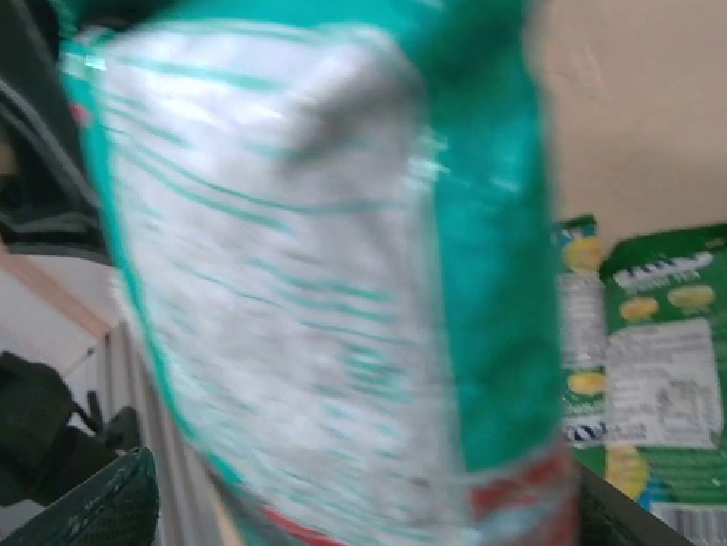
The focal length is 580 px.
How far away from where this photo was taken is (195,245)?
0.197 ft

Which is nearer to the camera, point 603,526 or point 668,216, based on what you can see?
point 603,526

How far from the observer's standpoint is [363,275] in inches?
1.97

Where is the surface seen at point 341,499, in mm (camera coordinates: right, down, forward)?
(-3, 26, 67)

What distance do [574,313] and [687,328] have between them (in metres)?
0.060

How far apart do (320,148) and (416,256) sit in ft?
0.038

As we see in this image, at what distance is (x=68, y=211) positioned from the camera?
146 mm

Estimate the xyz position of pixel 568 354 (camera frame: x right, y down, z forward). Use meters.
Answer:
(0.105, 0.042, 0.299)

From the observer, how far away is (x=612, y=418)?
26.0cm

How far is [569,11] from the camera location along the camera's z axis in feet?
2.003

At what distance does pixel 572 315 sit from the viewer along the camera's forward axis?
31.2 cm

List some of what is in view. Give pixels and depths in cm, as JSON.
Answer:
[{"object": "teal packet", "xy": [322, 306], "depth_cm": 5.3}]

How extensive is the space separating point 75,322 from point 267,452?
0.760 meters

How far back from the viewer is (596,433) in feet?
0.889

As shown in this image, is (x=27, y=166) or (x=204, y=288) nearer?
(x=204, y=288)

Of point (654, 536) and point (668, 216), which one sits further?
point (668, 216)

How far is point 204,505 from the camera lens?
415 millimetres

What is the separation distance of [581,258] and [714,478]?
14.2 cm
